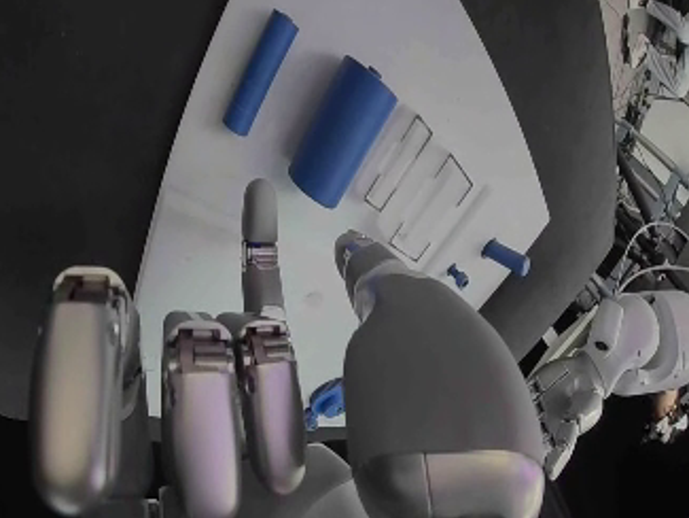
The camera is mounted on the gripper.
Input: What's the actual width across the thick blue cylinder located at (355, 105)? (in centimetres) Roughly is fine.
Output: 3 centimetres
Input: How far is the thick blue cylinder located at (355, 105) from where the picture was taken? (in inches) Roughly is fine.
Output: 5 inches
